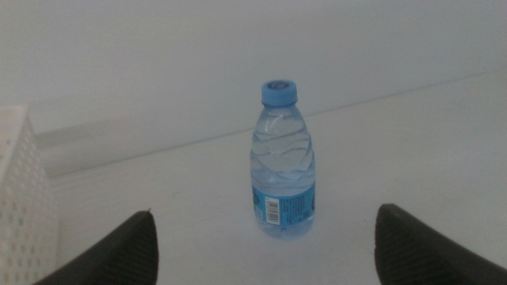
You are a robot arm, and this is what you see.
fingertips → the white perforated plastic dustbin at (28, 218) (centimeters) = 28
